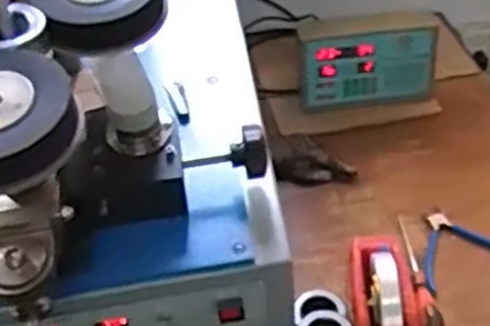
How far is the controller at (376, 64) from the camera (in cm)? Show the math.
Edges: (301, 75), (435, 61)
Real size ≈ 22.7 cm
Size in the image = √((435 - 301)² + (75 - 61)²) = 135 px
Focal length ≈ 770 px
Distance from the camera = focal length · real size / size in the image = 770 · 22.7 / 135 = 129.5 cm
